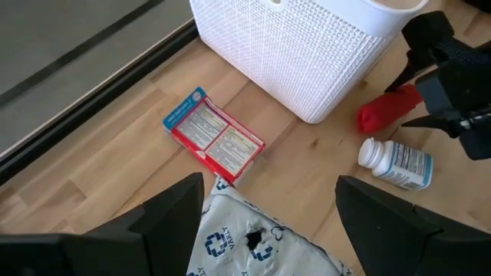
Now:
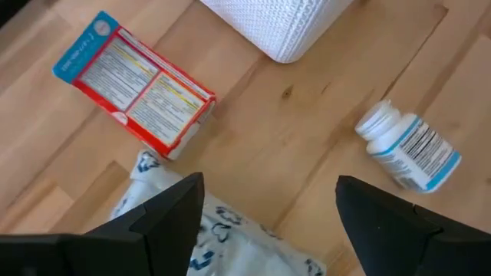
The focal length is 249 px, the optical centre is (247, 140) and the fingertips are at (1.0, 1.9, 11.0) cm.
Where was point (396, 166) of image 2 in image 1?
[398, 177]
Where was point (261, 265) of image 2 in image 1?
[306, 260]
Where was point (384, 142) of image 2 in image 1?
[384, 165]
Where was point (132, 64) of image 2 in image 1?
[210, 120]
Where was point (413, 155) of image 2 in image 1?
[405, 166]
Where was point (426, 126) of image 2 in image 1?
[402, 146]
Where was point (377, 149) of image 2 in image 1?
[381, 172]
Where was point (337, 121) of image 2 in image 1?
[352, 164]
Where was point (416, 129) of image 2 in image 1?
[398, 150]
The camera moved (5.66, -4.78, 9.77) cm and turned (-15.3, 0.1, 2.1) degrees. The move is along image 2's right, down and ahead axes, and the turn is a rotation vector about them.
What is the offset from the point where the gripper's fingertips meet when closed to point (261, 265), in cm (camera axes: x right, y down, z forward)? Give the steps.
In image 1: (306, 260)
Lens distortion: small
Corrected for the turn = (306, 260) rotated by (15.3, -0.1, -2.1) degrees = (303, 184)
Shift in y = 184 - 265 = -81 px
Pixels from centre = 184 - 140 = 44 px
Depth = (focal length × move down - pixels from centre × move ahead) / shift = (249 × (-4.78) - 44 × 9.77) / (-81) = (-1190.22 - 429.88) / (-81) = -1620.1 / (-81) = 20.0 cm
Right of the camera = (x - centre x) × depth / focal length = (261 - 247) × 20.0 / 249 = 1.1 cm
Down from the camera = (y - centre y) × depth / focal length = (265 - 140) × 20.0 / 249 = 10.0 cm
From the fingertips = (right, down, depth) - fingertips = (1.1, 10.0, 20.0) - (1.0, 1.9, 11.0) = (0.1, 8.1, 9.0) cm
Between the fingers? no
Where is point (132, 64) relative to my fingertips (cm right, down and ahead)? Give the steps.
In image 1: (210, 120)
Lens distortion: small
Corrected for the turn = (210, 120) rotated by (15.3, -0.1, -2.1) degrees = (205, 51)
Shift in x = 205 - 132 = 73 px
Pixels from centre = 205 - 247 = -42 px
Depth = (focal length × move right - pixels from centre × move ahead) / shift = (249 × 5.66 - (-42) × 9.77) / 73 = (1409.34 - (-410.34)) / 73 = 1819.68 / 73 = 24.9 cm
Right of the camera = (x - centre x) × depth / focal length = (132 - 247) × 24.9 / 249 = -11.5 cm
Down from the camera = (y - centre y) × depth / focal length = (64 - 140) × 24.9 / 249 = -7.6 cm
From the fingertips = (right, down, depth) - fingertips = (-11.5, -7.6, 24.9) - (1.0, 1.9, 11.0) = (-12.5, -9.5, 13.9) cm
Between the fingers? no
